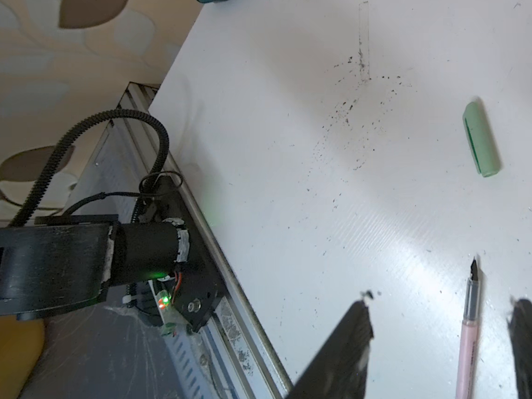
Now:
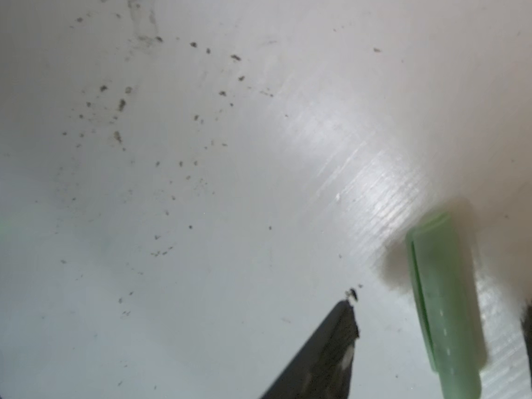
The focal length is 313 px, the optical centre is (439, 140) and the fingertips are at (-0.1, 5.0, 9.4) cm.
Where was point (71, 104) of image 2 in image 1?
[329, 113]
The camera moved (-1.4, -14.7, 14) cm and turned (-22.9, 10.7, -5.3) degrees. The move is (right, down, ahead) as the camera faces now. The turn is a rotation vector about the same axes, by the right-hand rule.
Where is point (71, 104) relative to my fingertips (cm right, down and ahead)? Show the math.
Same point in image 1: (329, 113)
Lens distortion: small
Corrected for the turn = (329, 113) rotated by (22.9, -10.7, 5.3) degrees = (246, -52)
Disparity in x = 246 - 71 = 175 px
Pixels from centre = 246 - 439 = -193 px
Depth = (focal length * move right - pixels from centre * move ahead) / disparity = (313 * (-1.4) - (-193) * 14) / 175 = (-438.2 - (-2702)) / 175 = 2263.8 / 175 = 12.9 cm
Right of the camera = (x - centre x) * depth / focal length = (71 - 439) * 12.9 / 313 = -15.2 cm
Down from the camera = (y - centre y) * depth / focal length = (104 - 140) * 12.9 / 313 = -1.5 cm
From the fingertips = (right, down, depth) - fingertips = (-15.2, -1.5, 12.9) - (-0.1, 5.0, 9.4) = (-15.1, -6.5, 3.5) cm
Between the fingers? no
